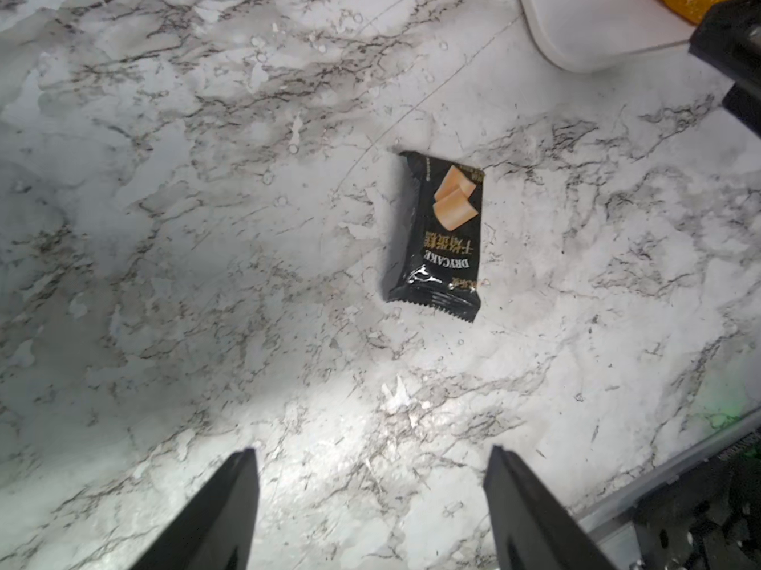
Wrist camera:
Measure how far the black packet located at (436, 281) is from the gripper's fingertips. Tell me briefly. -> approx 11.0cm
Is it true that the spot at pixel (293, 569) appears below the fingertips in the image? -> yes
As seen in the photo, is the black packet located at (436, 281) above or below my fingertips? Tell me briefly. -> In the photo, the black packet located at (436, 281) is above the fingertips.
